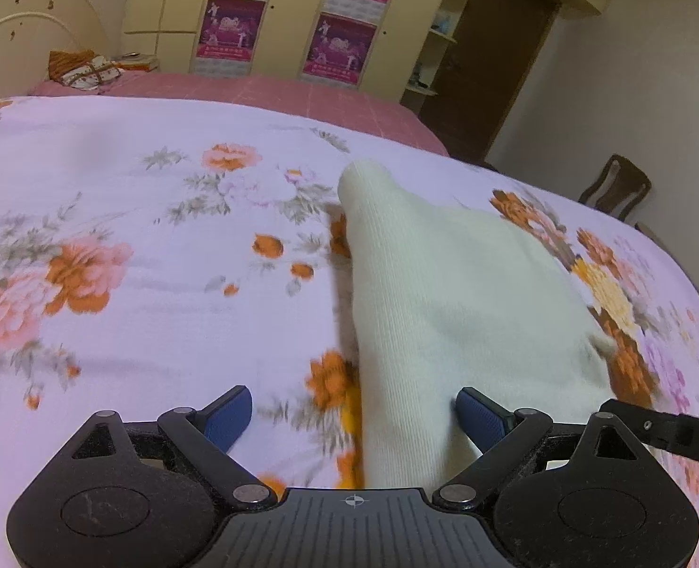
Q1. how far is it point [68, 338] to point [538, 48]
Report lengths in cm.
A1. 365.2 centimeters

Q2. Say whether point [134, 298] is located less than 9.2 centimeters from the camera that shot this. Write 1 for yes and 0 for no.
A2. 0

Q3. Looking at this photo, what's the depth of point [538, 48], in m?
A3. 2.361 meters

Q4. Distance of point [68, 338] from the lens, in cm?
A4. 12.5 centimeters

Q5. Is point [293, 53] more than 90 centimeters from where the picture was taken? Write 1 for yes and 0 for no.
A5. 1

